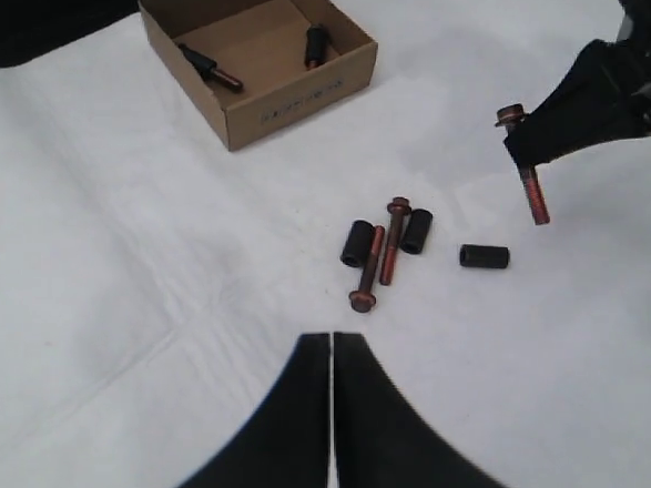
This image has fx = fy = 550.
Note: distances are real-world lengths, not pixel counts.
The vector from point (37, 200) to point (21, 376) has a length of 137 mm.
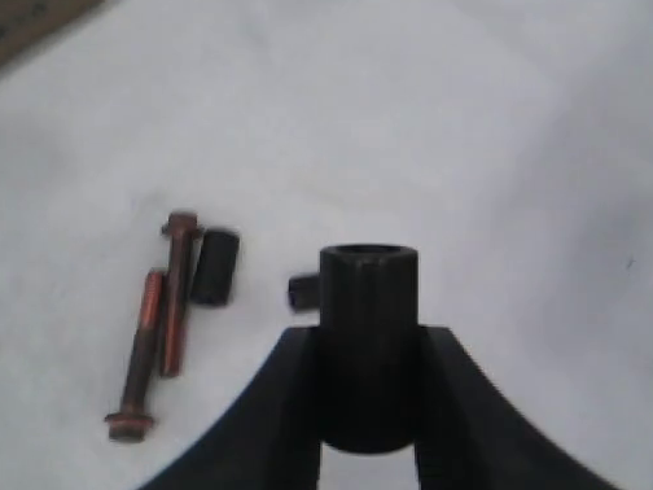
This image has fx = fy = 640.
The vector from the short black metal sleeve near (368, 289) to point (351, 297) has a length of 3 mm.
